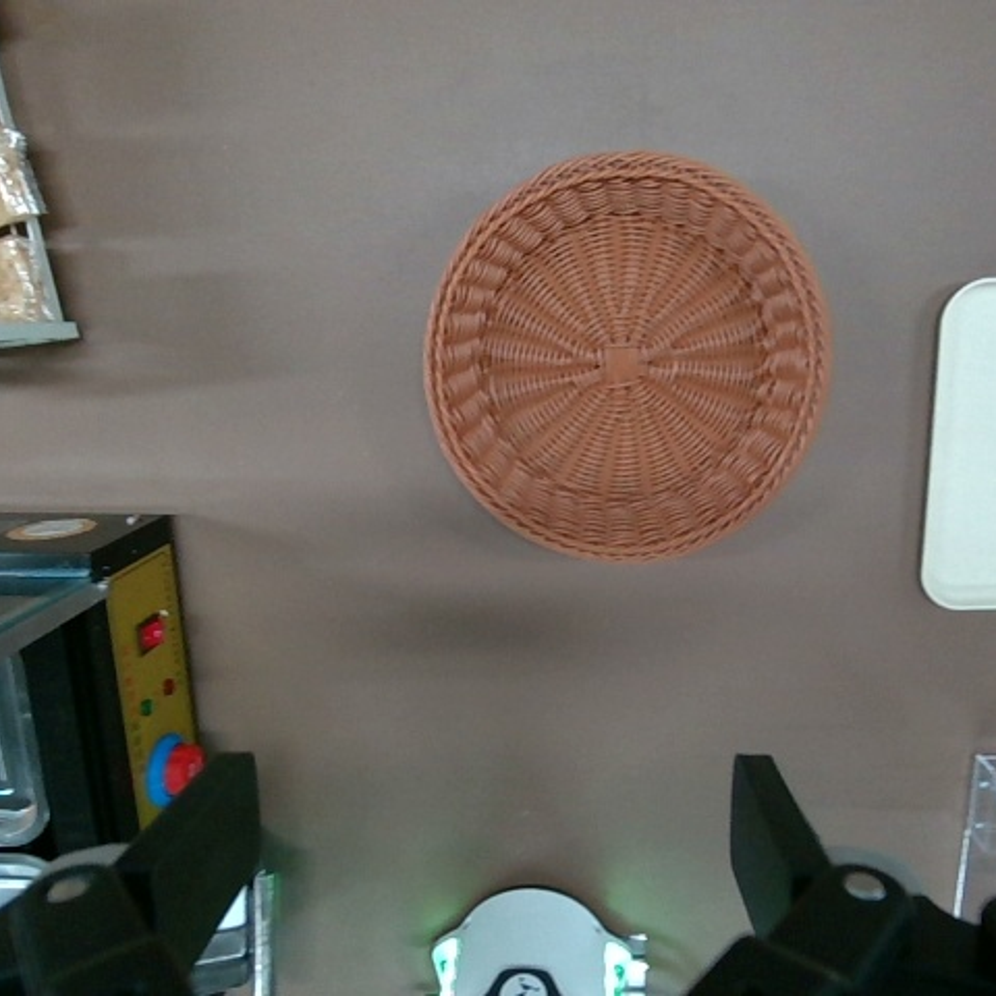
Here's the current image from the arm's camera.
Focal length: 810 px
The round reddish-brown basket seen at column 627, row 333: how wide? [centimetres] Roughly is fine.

around 29 centimetres

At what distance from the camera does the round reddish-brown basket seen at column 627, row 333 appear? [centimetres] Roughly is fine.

around 62 centimetres

